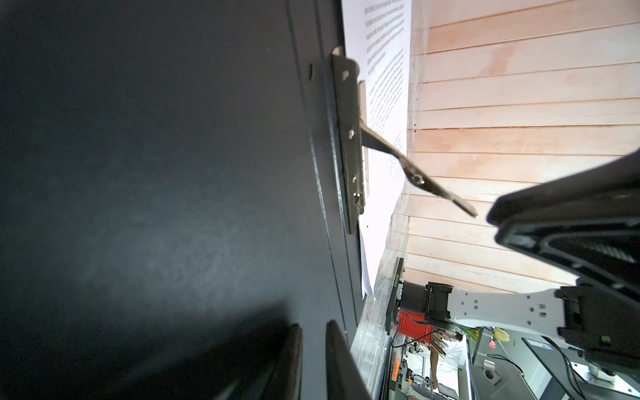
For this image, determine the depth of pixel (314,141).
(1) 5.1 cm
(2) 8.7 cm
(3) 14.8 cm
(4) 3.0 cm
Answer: 2
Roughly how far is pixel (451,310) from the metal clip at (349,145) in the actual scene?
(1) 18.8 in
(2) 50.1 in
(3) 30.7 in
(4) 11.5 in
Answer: 1
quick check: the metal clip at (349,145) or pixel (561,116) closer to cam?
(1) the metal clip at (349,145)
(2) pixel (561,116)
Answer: 1
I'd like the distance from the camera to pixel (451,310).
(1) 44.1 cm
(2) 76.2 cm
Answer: 1
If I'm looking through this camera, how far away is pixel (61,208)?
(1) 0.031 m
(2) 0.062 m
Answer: 1
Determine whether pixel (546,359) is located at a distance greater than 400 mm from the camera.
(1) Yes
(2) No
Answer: 1
